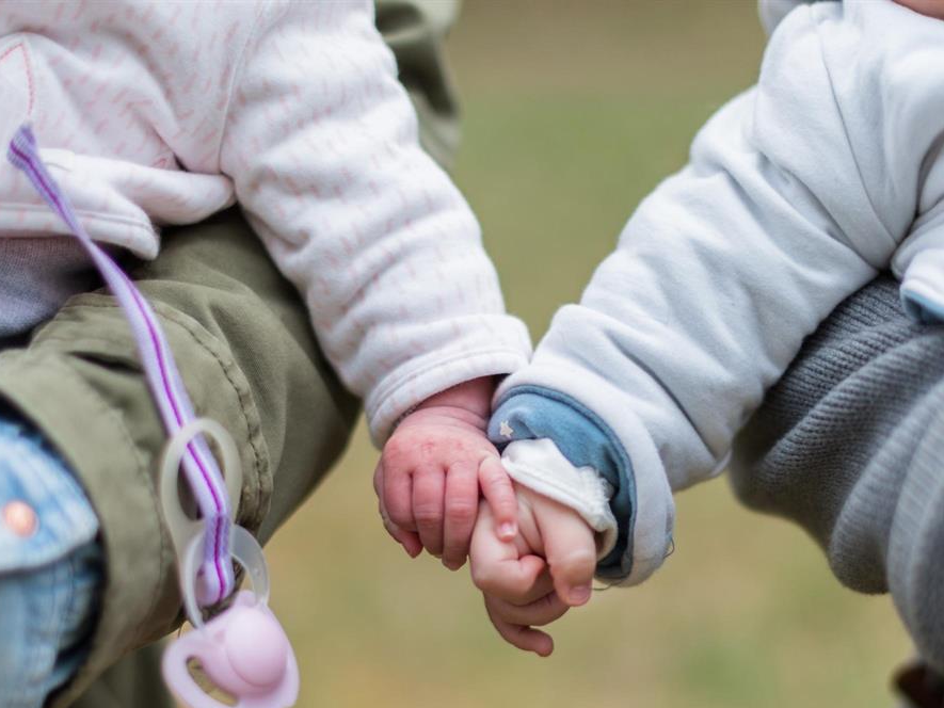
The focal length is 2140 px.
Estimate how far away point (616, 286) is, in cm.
72.0
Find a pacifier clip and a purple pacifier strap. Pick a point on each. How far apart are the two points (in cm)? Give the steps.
Pacifier clip: pixel (205, 537), depth ~ 63.7 cm
Purple pacifier strap: pixel (154, 370), depth ~ 63.9 cm
Difference across the image ~ 5.2 cm
Depth difference = 63.9 - 63.7 = 0.2 cm
Total distance = sqrt(difference across the image**2 + depth difference**2) = sqrt(5.2**2 + 0.2**2) = 5.2 cm
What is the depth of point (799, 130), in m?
0.715
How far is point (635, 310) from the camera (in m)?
0.713
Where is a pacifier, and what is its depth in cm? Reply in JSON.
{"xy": [243, 617], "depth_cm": 64.5}
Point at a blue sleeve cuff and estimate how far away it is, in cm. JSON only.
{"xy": [576, 450], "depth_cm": 69.8}
